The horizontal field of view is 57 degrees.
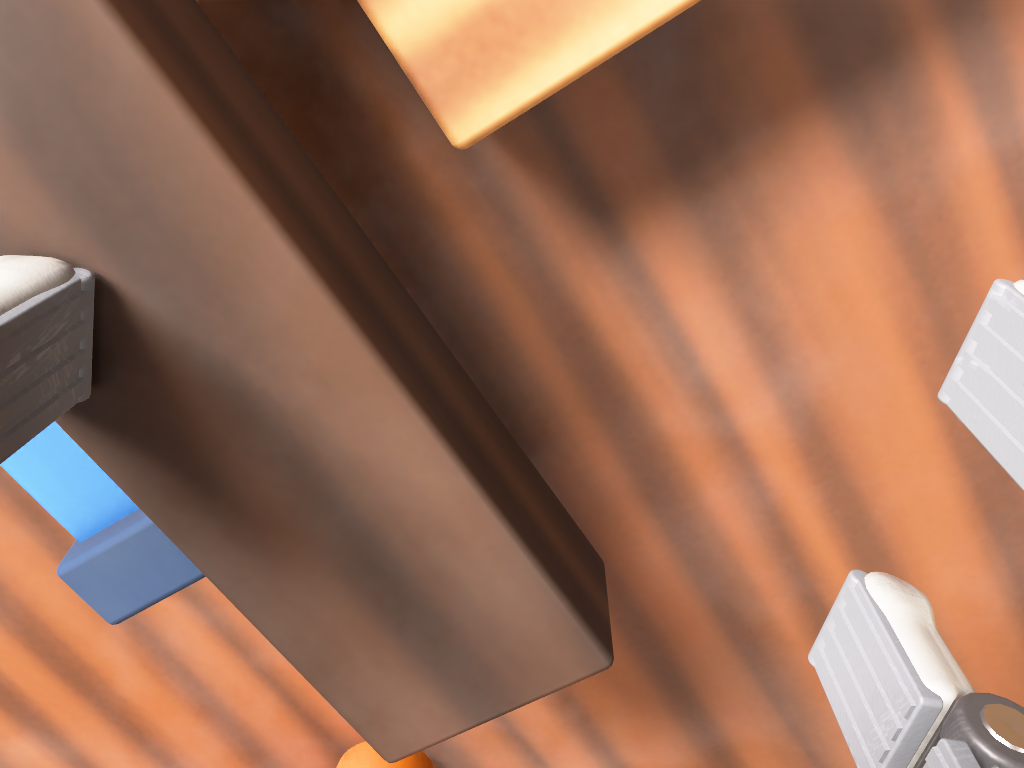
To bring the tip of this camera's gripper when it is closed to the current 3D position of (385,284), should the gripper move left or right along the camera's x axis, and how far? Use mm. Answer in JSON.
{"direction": "left", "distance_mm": 19}

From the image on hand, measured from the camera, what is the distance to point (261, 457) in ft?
0.485

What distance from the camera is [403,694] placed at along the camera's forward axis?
0.560 feet

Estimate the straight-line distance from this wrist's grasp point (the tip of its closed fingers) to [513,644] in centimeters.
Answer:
4.5

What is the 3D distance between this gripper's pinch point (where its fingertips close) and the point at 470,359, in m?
0.060

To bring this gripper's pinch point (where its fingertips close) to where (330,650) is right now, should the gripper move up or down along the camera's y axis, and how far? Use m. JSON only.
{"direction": "down", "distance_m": 0.043}

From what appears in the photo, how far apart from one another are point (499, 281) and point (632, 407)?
1.64 inches

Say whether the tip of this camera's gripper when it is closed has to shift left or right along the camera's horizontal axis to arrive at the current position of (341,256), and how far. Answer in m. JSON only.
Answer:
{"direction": "left", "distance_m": 0.025}

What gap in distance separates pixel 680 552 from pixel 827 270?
0.251ft

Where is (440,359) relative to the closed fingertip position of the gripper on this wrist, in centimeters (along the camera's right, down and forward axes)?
(-1.1, -0.8, 1.6)

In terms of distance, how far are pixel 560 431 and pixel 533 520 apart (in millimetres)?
51

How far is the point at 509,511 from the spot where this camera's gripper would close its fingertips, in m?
0.020

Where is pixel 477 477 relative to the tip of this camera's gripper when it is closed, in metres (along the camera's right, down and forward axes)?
(-0.004, 0.011, 0.004)

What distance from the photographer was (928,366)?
0.671 ft

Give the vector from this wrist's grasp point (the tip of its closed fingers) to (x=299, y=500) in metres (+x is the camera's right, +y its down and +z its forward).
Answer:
(-0.032, 0.015, 0.004)

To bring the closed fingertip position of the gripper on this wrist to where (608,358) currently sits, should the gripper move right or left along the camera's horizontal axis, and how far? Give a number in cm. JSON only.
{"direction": "right", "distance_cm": 2.2}

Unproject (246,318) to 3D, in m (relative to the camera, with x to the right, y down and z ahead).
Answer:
(-0.038, -0.009, 0.137)

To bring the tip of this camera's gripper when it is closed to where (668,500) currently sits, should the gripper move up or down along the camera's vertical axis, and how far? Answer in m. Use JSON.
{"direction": "down", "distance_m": 0.024}

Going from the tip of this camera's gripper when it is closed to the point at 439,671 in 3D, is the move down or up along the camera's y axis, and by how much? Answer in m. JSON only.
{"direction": "down", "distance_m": 0.047}

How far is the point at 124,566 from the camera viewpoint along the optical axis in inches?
7.54
